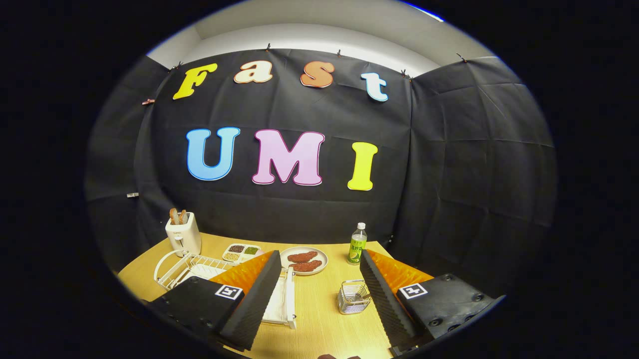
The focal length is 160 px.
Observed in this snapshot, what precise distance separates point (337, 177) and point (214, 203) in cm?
65.5

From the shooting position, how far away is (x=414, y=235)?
87.3 centimetres

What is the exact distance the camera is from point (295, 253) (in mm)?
636

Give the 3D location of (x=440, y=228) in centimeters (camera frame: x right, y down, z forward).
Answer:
(65.0, 27.0, 71.6)

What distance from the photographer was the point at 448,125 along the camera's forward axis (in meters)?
0.68

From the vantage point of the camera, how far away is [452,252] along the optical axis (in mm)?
602

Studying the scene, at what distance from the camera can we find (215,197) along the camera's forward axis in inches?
26.94

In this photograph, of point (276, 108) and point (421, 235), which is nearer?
point (276, 108)

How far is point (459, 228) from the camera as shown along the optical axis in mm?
601

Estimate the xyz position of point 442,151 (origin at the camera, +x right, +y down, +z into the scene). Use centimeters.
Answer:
(68.0, -23.0, 74.0)

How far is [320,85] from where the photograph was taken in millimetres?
752

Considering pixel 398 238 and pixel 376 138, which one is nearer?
pixel 376 138

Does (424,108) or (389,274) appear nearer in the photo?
(389,274)

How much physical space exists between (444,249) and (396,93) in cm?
116.9

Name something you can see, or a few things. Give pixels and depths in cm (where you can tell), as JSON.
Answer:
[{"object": "bottle", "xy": [357, 244], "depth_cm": 55.7}, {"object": "counter", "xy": [319, 319]}]

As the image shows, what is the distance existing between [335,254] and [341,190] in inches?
14.64

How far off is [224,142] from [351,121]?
67.3 cm

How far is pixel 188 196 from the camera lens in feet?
2.10
